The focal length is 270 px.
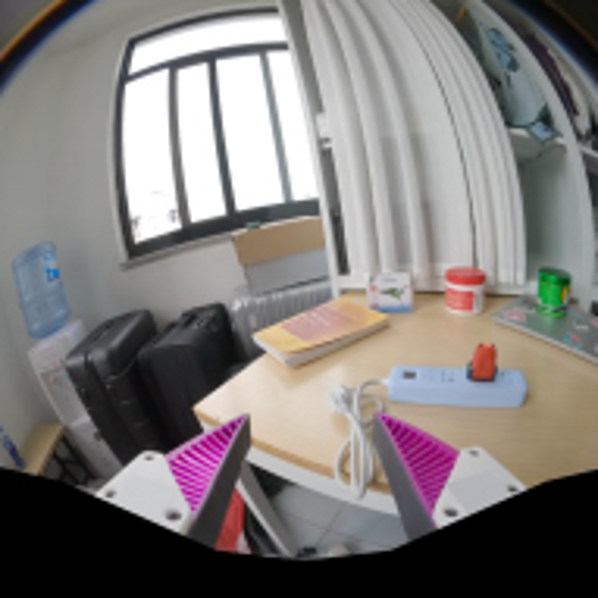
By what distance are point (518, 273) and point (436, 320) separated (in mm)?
260

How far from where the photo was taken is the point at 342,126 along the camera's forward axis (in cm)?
59.1

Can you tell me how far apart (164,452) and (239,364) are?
0.447 metres

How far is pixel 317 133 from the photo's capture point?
27.21 inches

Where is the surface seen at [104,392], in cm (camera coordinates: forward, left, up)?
(68.1, 63.5, -29.5)

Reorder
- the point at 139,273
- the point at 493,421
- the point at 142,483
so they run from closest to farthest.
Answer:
the point at 142,483 < the point at 493,421 < the point at 139,273

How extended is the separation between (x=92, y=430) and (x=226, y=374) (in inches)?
25.14

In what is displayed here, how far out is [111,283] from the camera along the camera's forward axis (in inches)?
42.90

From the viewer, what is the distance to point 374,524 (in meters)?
0.669

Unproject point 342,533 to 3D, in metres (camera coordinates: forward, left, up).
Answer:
(0.657, -0.146, -0.794)

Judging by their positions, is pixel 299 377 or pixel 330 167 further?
pixel 330 167

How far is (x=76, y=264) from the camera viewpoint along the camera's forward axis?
1.018 meters

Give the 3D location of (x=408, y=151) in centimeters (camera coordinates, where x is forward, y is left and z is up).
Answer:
(55.7, -26.3, 36.1)

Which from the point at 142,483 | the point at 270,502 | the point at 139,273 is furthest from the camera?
the point at 139,273

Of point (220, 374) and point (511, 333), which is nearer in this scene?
point (511, 333)

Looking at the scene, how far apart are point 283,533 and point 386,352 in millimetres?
545

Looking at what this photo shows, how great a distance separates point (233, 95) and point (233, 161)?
434 millimetres

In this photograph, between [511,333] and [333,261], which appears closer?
[511,333]

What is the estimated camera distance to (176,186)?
47.13 inches

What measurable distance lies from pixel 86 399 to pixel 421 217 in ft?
3.805

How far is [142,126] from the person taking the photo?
3.535ft

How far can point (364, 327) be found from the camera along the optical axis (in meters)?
0.510

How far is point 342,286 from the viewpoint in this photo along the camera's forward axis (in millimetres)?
802
